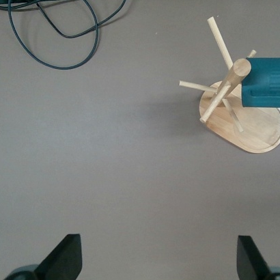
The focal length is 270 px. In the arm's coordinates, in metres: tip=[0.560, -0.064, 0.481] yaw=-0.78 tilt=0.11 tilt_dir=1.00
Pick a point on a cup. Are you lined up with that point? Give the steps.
Cup: at (276, 80)
Going straight down, the gripper lands at: (177, 180)
Gap right in the picture ≈ 0.153 m
Gap up in the picture ≈ 0.165 m
Picture right, in the arm's axes = (cos(yaw), sin(yaw)) = (cos(-0.78), sin(-0.78)) = (0.711, -0.703)
Picture up, in the arm's axes = (-sin(yaw), cos(yaw)) = (0.703, 0.711)
Move = gap right × picture right + gap up × picture up = 0.153 × (0.711, -0.703) + 0.165 × (0.703, 0.711) = (0.225, 0.010) m
New position = tip + move = (0.560, -0.064) + (0.225, 0.010) = (0.785, -0.054) m
Distance to move = √(0.225² + 0.010²) = 0.225 m
Lined up (within 0.02 m)? 0.225 ≥ 0.02, so no
